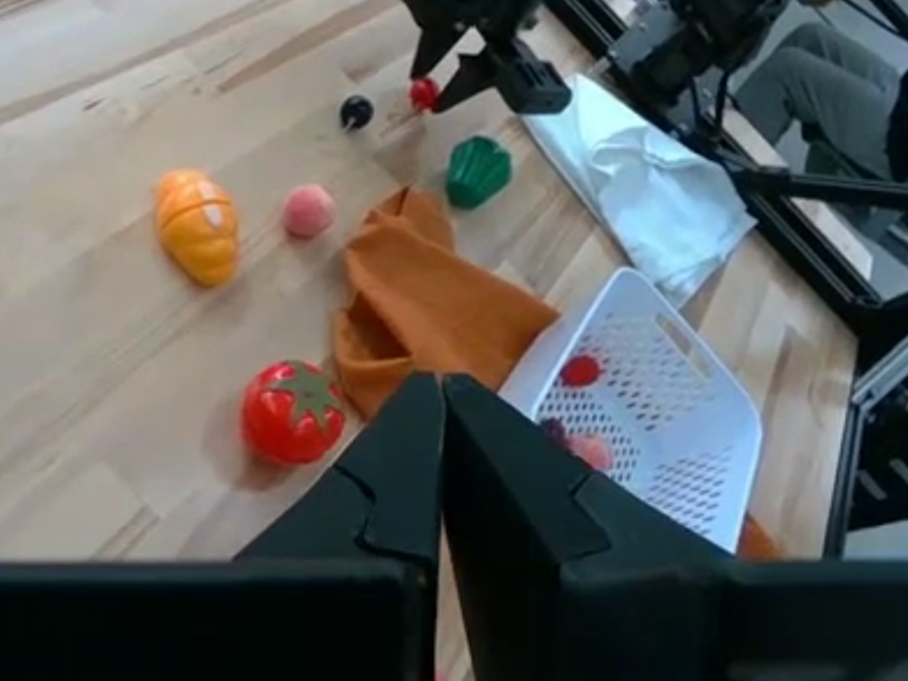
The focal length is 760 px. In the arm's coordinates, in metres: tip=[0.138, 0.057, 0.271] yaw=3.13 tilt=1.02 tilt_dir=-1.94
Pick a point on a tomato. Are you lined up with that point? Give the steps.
Tomato: pixel (293, 412)
Where the gripper would land if it went straight down: (77, 642)
Error right in the picture ≈ 0.074 m
Error up in the picture ≈ 0.105 m
Picture right, in the arm's axes = (cos(yaw), sin(yaw)) = (cos(3.13), sin(3.13)) = (-1.000, 0.012)
Picture up, in the arm's axes = (-sin(yaw), cos(yaw)) = (-0.012, -1.000)
Move = error right · picture right + error up · picture up = 0.074 · (-1.000, 0.012) + 0.105 · (-0.012, -1.000) = (-0.075, -0.104) m
Goal = tip + move = (0.138, 0.057) + (-0.075, -0.104) = (0.063, -0.047) m
Distance to move = √((-0.075)² + (-0.104)²) = 0.128 m
Lined up (within 0.02 m)? 0.128 ≥ 0.02, so no
